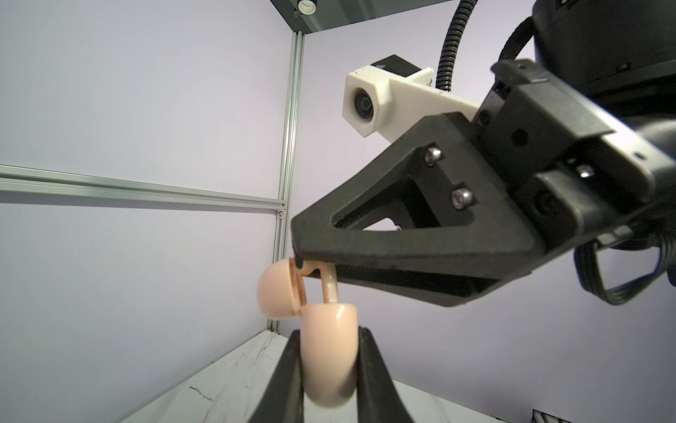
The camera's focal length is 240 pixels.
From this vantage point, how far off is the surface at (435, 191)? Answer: ~10.0cm
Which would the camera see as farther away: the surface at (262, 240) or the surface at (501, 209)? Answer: The surface at (262, 240)
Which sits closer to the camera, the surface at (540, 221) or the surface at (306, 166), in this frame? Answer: The surface at (540, 221)
